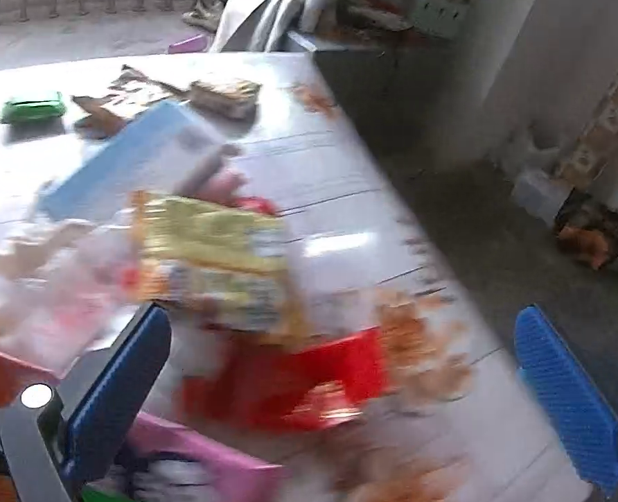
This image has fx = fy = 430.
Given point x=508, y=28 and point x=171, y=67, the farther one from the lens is point x=508, y=28.
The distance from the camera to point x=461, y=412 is 11.2 inches.
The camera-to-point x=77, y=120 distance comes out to 15.2 inches.
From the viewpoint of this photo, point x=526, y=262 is 47.0 inches away.
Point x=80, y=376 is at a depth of 3.2 inches.
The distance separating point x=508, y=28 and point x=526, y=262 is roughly 28.7 inches.
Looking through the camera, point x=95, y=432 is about 2.9 inches away.
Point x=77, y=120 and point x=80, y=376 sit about 15.6 inches from each other.
